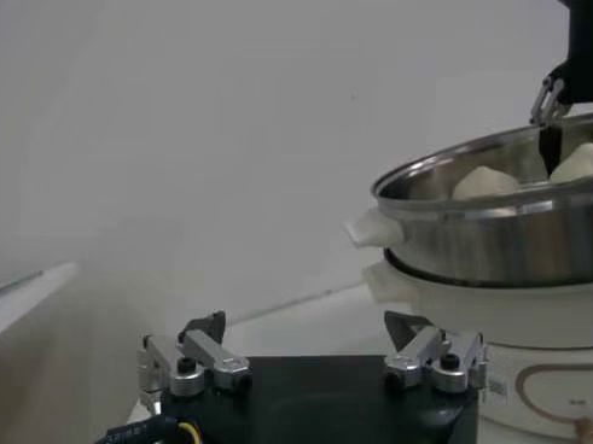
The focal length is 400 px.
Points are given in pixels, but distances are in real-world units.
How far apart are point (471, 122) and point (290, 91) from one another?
315 mm

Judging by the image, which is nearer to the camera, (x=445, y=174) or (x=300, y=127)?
(x=445, y=174)

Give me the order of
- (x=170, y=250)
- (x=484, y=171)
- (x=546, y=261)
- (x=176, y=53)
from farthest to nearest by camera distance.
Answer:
(x=170, y=250)
(x=176, y=53)
(x=484, y=171)
(x=546, y=261)

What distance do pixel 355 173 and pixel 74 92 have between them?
0.484 meters

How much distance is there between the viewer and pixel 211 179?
26.71 inches

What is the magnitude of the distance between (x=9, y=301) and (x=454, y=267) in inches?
19.83

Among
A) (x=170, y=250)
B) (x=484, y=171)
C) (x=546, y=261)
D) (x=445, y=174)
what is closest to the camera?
(x=546, y=261)

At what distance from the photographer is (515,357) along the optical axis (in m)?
0.309

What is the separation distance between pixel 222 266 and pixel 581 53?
0.570 metres

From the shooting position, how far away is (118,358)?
72.7 centimetres

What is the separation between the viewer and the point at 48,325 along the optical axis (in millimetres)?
700

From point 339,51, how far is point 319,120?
0.374ft

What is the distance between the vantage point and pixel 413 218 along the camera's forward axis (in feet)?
1.090

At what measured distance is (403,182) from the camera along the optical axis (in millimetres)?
474

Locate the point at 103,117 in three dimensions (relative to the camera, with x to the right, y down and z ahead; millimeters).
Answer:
(-318, -171, 643)

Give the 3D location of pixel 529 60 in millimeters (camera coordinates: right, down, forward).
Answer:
(390, -269, 680)

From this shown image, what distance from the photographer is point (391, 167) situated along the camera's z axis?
701 mm

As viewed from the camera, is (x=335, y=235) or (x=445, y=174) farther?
(x=335, y=235)

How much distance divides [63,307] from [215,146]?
400 mm

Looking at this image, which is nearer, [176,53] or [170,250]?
[176,53]

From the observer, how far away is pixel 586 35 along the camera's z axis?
0.390 metres

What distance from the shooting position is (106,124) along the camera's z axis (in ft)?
2.119

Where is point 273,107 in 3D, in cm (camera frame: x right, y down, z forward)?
(-3.9, -18.9, 66.6)
